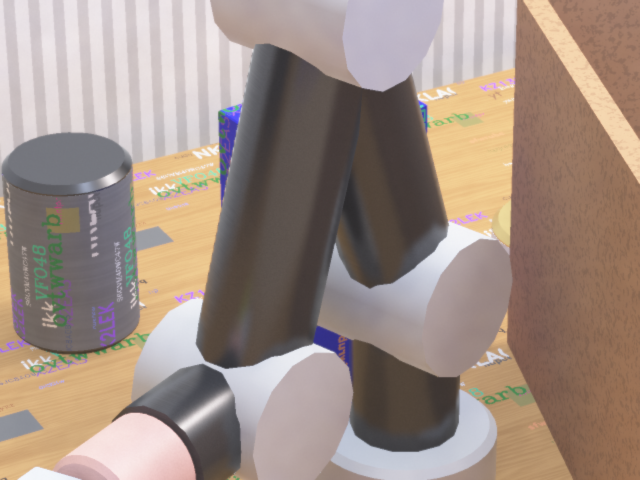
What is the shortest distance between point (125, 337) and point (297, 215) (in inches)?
12.38

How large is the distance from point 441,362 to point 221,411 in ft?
0.419

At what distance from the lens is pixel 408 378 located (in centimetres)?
131.9

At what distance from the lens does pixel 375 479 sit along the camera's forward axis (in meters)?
1.328

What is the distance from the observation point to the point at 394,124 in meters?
1.225

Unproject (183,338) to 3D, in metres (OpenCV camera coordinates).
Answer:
(-0.067, 0.048, 1.269)

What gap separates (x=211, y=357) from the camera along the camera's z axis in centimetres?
125.2

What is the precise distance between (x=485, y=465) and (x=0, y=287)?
36.3 cm

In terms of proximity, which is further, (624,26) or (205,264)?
(205,264)

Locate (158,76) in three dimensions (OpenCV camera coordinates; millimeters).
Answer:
(-107, -109, 1729)

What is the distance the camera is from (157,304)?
5.070ft

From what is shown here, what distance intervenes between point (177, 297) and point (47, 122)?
8.21 inches

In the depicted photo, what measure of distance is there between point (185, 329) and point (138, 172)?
43.5cm

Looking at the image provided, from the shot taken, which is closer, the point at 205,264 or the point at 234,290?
the point at 234,290

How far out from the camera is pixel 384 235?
4.147 feet

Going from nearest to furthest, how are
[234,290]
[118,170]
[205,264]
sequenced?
[234,290] → [118,170] → [205,264]

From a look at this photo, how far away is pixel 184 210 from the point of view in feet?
5.409

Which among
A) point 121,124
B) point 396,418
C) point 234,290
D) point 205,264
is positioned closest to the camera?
point 234,290

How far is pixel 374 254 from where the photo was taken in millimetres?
1274

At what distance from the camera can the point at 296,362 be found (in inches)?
48.81

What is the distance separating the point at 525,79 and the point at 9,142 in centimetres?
43.1

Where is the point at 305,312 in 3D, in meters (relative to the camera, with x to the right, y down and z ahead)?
(-0.007, 0.035, 1.243)
